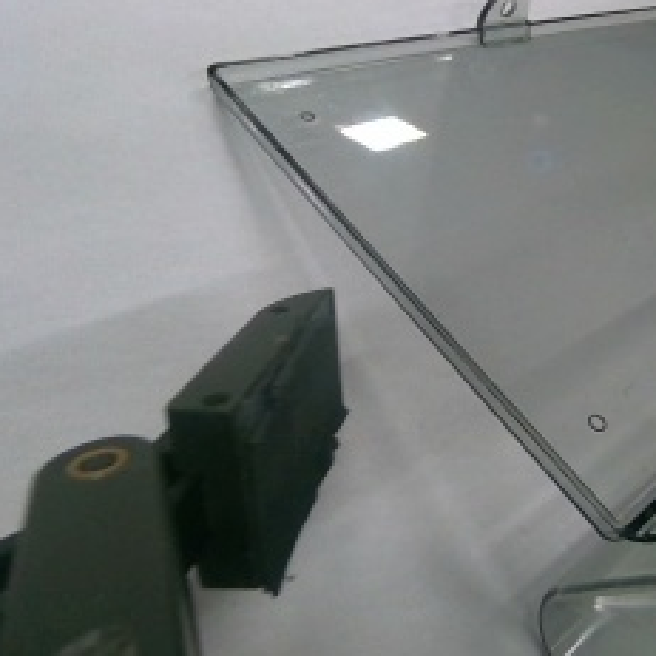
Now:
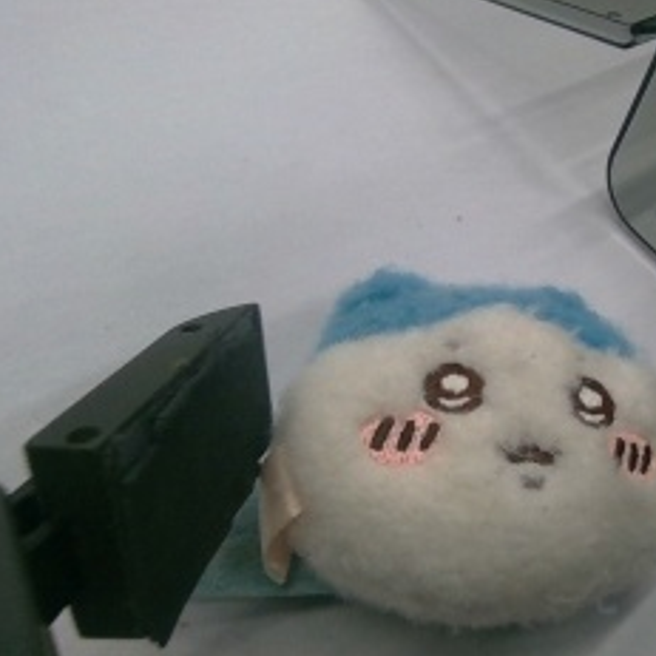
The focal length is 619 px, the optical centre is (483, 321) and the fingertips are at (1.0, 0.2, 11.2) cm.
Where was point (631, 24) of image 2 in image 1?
[625, 524]
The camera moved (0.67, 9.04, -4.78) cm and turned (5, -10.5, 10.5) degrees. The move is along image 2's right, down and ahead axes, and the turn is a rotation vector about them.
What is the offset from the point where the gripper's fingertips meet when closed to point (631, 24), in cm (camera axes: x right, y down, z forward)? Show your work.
Match in image 1: (625, 524)
Lens distortion: small
Corrected for the turn = (625, 524) rotated by (-5, 10.5, -10.5) degrees = (802, 558)
Parallax in y = 558 - 24 = 534 px
Pixels from centre = 558 - 321 = 237 px
Depth = (focal length * move down - pixels from centre * move ahead) / parallax = (619 * 9.04 - 237 * (-4.78)) / 534 = (5595.76 - (-1132.86)) / 534 = 6728.62 / 534 = 12.6 cm
Right of the camera = (x - centre x) * depth / focal length = (631 - 483) * 12.6 / 619 = 3.0 cm
Down from the camera = (y - centre y) * depth / focal length = (24 - 321) * 12.6 / 619 = -6.0 cm
Offset = (right, down, depth) - fingertips = (3.0, -6.0, 12.6) - (1.0, 0.2, 11.2) = (2.0, -6.2, 1.4) cm
Between the fingers? no
